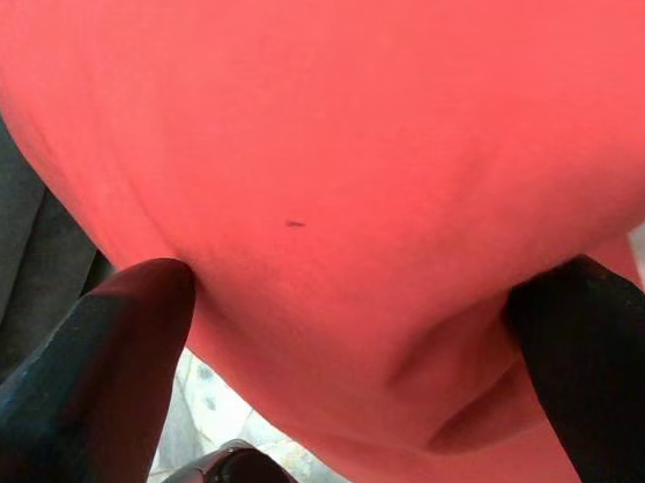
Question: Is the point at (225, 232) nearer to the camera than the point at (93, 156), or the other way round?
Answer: the point at (225, 232)

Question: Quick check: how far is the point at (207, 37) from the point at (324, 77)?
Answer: 2.3 centimeters

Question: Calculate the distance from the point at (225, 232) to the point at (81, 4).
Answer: 5.9 centimeters

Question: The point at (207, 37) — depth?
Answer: 7.4 centimeters

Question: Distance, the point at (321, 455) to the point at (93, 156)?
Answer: 10.0 centimeters

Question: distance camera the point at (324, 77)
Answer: 6.5 centimeters

